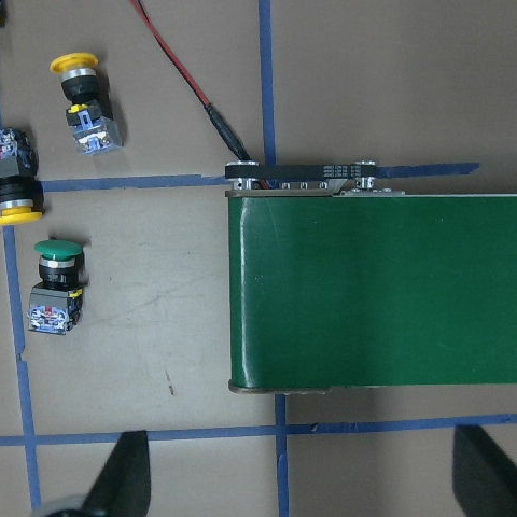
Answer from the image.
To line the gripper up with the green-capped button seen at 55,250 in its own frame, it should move 18.6 cm left and 3.6 cm up.
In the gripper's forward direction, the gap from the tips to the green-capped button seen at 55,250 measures 26.7 cm.
